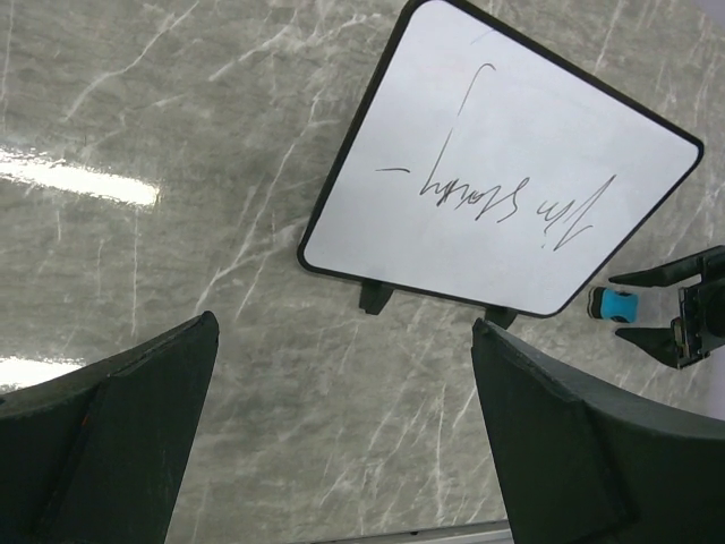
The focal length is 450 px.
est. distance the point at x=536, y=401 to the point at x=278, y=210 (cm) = 29.9
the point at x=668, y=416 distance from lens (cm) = 7.1
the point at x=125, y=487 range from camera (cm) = 9.3
